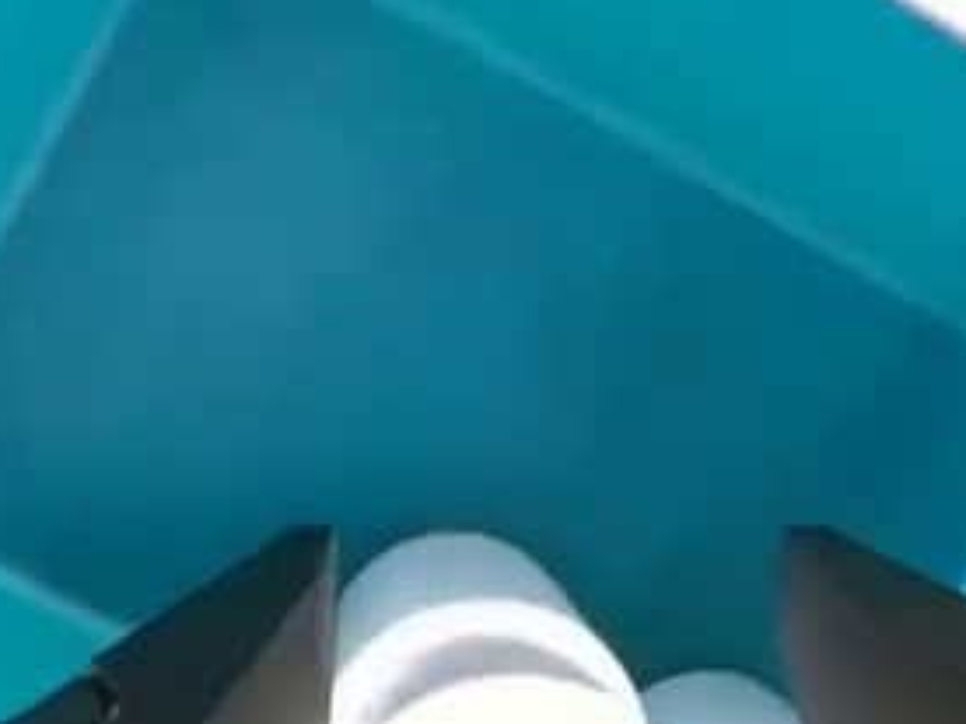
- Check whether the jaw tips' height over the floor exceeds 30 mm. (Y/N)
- Y
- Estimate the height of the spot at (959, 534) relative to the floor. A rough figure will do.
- 0 mm
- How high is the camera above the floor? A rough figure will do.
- 182 mm
